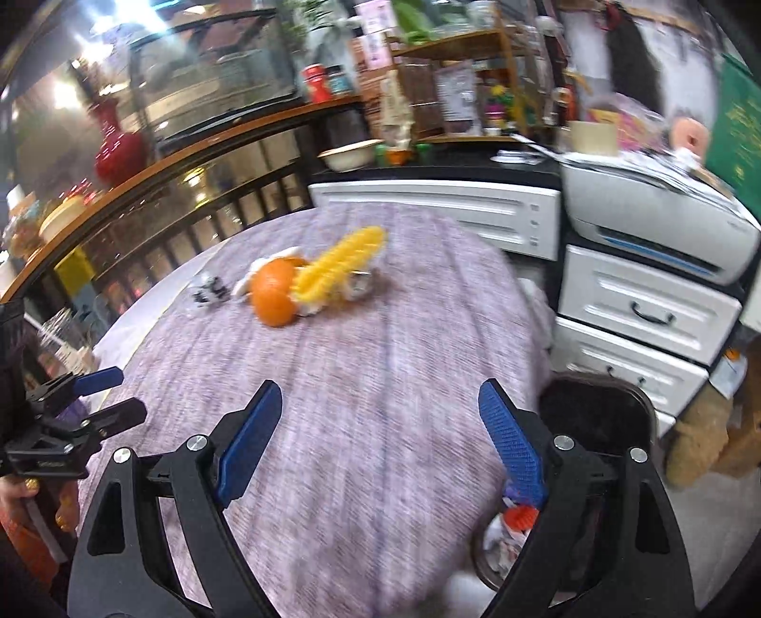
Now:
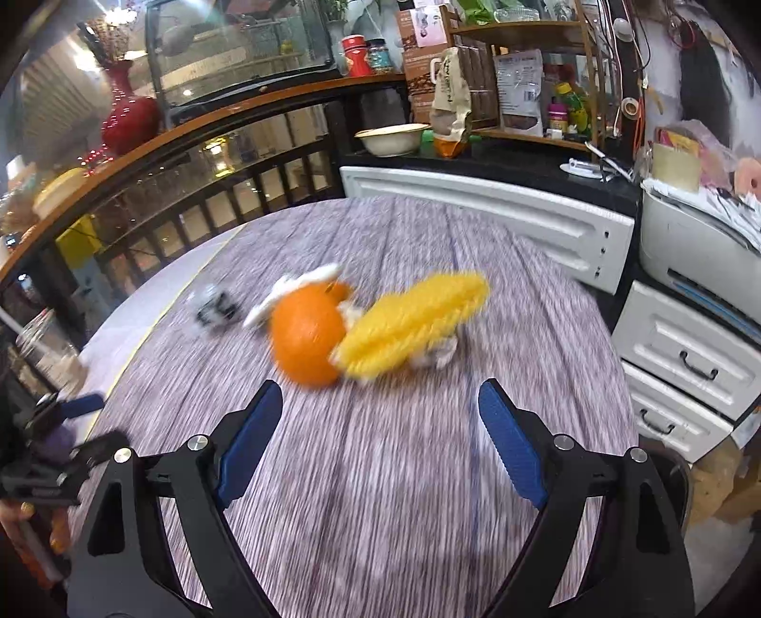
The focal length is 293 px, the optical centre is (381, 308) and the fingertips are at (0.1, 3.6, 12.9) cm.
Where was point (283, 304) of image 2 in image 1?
[259, 274]
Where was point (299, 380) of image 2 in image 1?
[270, 325]
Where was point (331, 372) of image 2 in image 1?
[290, 310]
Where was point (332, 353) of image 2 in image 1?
[289, 292]
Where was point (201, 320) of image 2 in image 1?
[199, 300]
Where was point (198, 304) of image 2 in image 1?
[197, 286]
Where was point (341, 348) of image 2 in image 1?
[294, 287]
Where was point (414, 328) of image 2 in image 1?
[336, 265]
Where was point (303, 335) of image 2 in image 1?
[271, 286]
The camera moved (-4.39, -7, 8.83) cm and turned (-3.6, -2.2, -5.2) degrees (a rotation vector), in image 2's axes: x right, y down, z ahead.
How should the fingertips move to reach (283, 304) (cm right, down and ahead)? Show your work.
Match in image 1: (259, 274)
Lens distortion: too large to triangulate
Depth by eye ≈ 21.9 cm
Right of the camera ≈ -7.6 cm
Down from the camera ≈ -0.3 cm
From the fingertips = (right, down, depth) - fingertips = (-7.6, -0.3, 21.9) - (0.1, 3.6, 12.9) = (-7.7, -3.9, 9.0) cm
Is that point where the fingertips would close? no
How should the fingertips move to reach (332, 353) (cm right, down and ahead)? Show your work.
Match in image 1: (289, 292)
Lens distortion: small
Without the rotation = (289, 292) rotated by (3.6, 2.2, 5.2) degrees = (303, 266)
Parallax in y = 266 - 353 = -87 px
Pixels from centre = 266 - 308 = -42 px
Depth = (focal length * move down - pixels from centre * move ahead) / parallax = (293 * (-7) - (-42) * 8.83) / (-87) = (-2051 - (-370.86)) / (-87) = -1680.14 / (-87) = 19.3 cm
Right of the camera ≈ -3.3 cm
Down from the camera ≈ 3.1 cm
From the fingertips = (right, down, depth) - fingertips = (-3.3, 3.1, 19.3) - (0.1, 3.6, 12.9) = (-3.4, -0.5, 6.4) cm
Is that point where the fingertips would close? no
